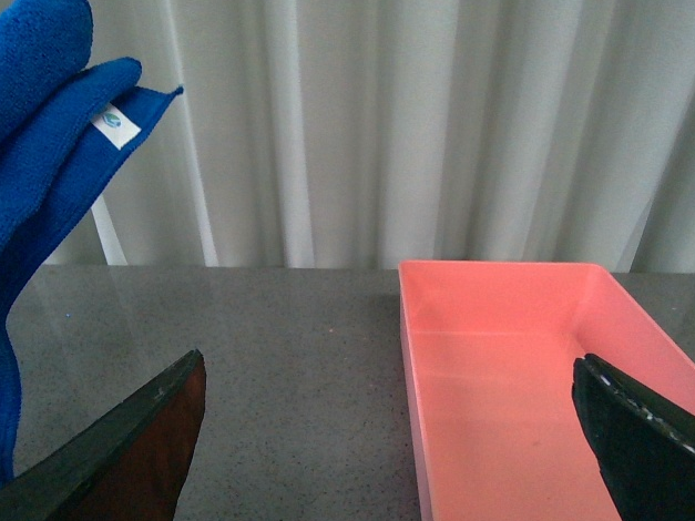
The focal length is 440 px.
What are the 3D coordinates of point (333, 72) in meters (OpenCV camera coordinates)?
(-0.019, -0.246, 0.580)

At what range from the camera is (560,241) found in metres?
0.737

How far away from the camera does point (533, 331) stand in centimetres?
56.5

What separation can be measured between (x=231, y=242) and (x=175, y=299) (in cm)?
13.1

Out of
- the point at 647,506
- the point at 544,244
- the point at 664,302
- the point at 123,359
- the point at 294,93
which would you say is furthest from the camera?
the point at 544,244

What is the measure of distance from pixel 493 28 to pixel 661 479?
62.4 cm

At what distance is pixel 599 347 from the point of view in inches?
19.79

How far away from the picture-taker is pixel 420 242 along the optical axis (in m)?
0.697

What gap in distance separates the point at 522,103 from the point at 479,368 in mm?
353

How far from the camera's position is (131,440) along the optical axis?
7.2 cm

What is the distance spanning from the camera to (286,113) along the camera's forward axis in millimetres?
605

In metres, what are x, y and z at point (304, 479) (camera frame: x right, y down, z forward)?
(-0.039, 0.197, 0.391)

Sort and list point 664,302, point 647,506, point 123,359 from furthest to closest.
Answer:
1. point 664,302
2. point 123,359
3. point 647,506

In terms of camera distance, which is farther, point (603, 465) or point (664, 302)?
point (664, 302)

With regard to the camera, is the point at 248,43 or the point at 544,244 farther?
the point at 544,244

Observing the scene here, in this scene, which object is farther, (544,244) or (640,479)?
(544,244)

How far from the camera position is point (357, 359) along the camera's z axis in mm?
528

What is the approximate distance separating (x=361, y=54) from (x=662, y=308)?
1.785 feet

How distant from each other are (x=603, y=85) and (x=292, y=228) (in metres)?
0.488

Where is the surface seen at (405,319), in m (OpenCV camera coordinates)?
(0.057, 0.059, 0.440)

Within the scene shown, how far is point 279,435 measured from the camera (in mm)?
435

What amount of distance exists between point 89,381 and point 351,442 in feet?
1.028

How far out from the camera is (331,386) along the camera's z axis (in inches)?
19.30
